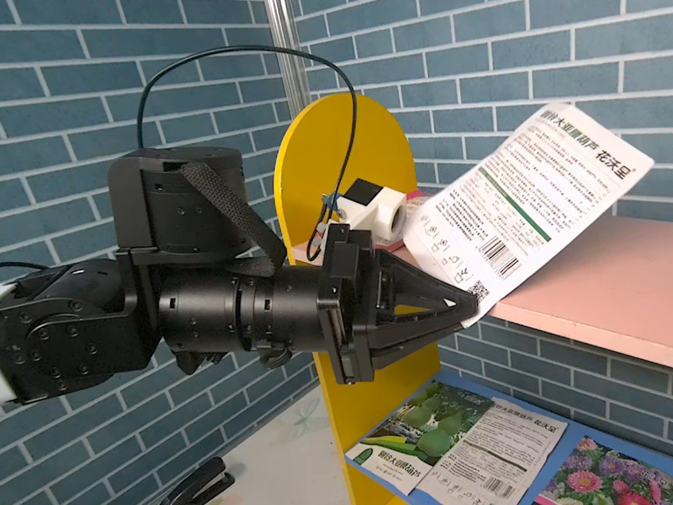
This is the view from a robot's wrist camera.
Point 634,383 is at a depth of 61.4 centimetres.
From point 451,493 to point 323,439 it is 39.3 centimetres.
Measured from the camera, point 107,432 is 82.7 centimetres away.
